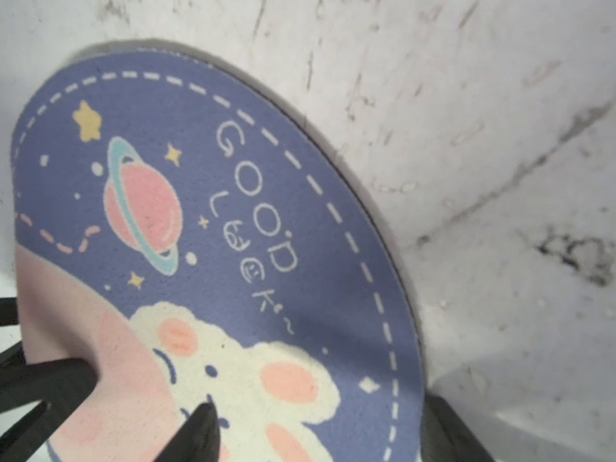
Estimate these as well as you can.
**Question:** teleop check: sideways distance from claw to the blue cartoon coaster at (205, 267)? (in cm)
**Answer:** Left 4 centimeters.

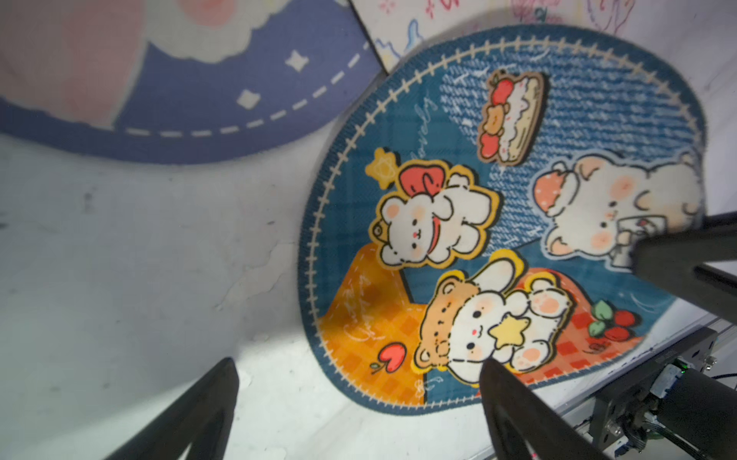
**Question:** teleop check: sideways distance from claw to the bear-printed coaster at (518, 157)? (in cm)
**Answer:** Right 6 centimeters.

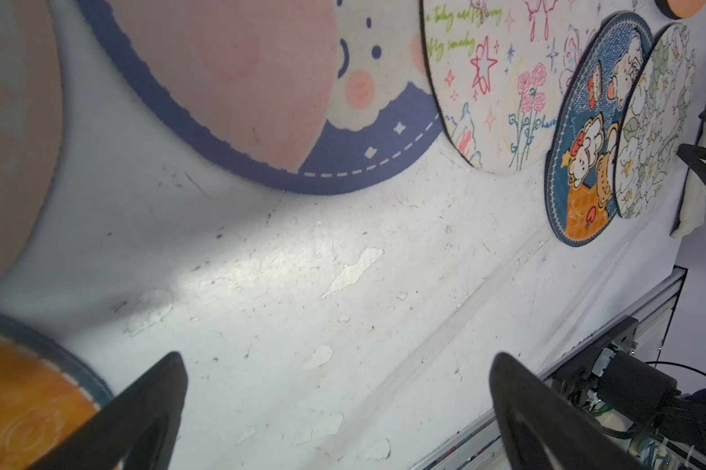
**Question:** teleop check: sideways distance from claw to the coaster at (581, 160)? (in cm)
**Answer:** Right 19 centimeters.

